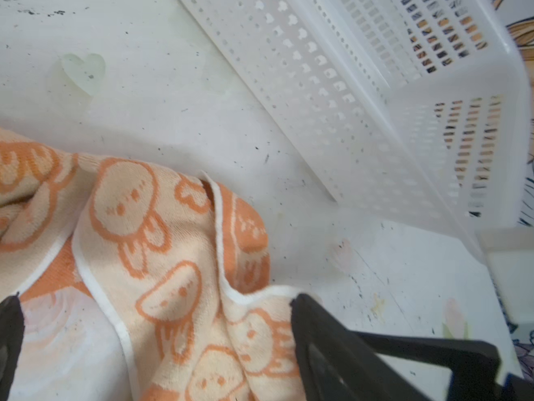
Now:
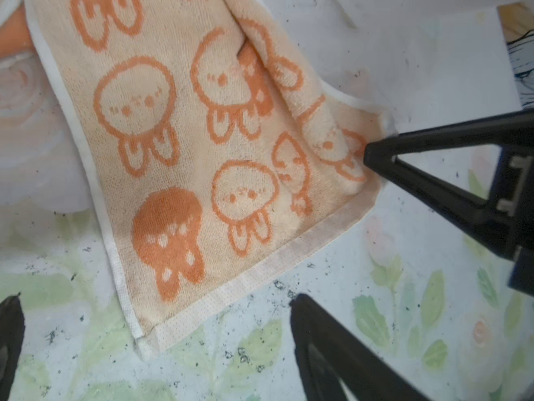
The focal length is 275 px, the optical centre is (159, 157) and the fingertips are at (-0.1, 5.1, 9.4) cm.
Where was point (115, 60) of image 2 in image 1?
[154, 277]
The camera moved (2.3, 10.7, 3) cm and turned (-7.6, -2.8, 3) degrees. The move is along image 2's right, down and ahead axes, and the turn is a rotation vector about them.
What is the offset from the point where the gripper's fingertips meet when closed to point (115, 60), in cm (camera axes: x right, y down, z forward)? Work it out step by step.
Match in image 1: (154, 277)
Lens distortion: small, but non-square pixels can throw off triangulation
Estimated depth: about 16.2 cm
Right of the camera: about -2.6 cm
Down from the camera: about -5.3 cm
From the fingertips = (right, down, depth) - fingertips = (-2.6, -5.3, 16.2) - (-0.1, 5.1, 9.4) = (-2.5, -10.4, 6.8) cm
Is that point where the fingertips would close? no
